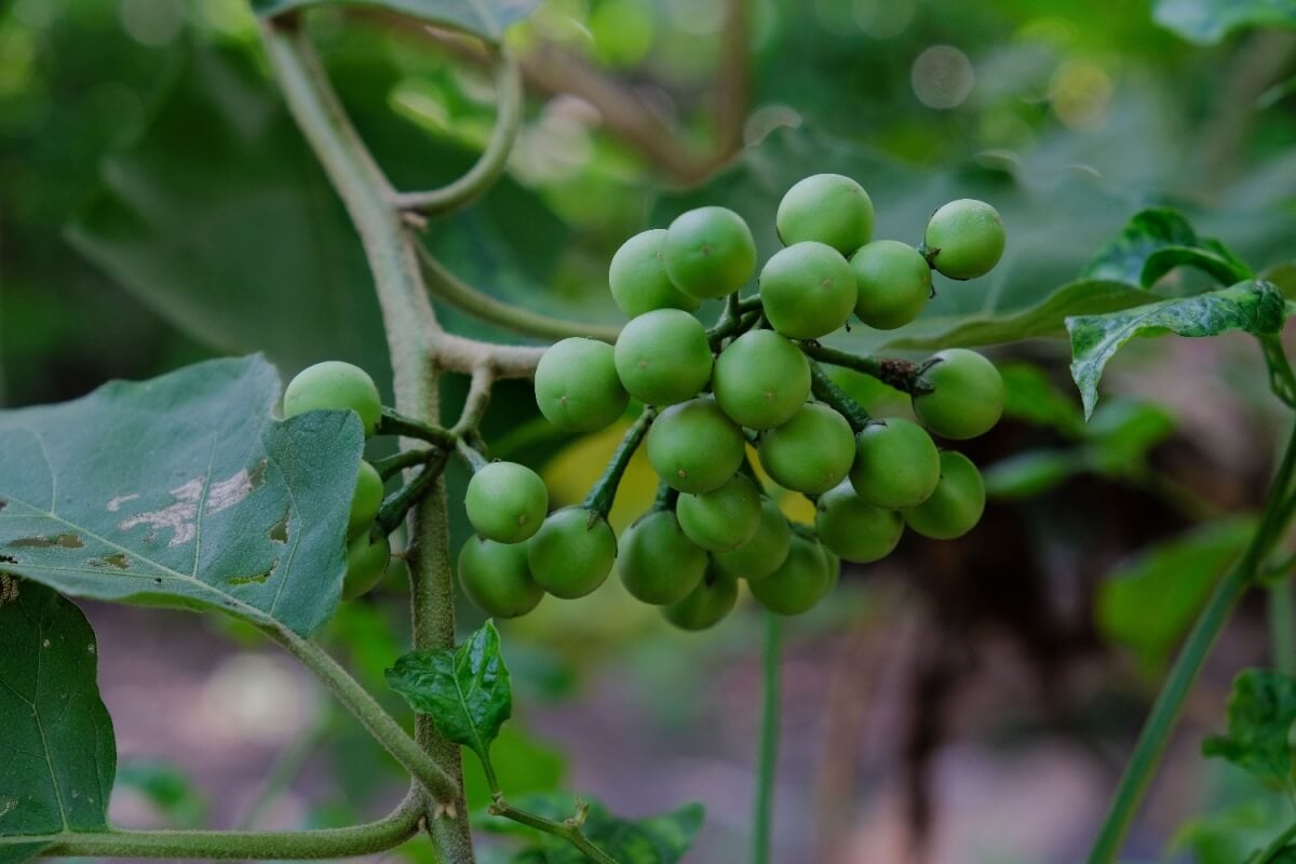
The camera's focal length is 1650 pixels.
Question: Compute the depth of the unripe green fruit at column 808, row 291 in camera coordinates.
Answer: ~21 centimetres

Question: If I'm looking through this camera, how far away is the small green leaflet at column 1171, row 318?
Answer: ~23 centimetres

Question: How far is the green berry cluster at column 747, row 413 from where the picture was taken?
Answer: ~21 centimetres

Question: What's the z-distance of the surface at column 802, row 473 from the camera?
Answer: ~22 centimetres

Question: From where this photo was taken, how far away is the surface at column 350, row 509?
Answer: ~22 centimetres

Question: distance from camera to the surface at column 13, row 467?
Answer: ~25 centimetres

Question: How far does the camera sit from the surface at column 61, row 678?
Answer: ~24 centimetres

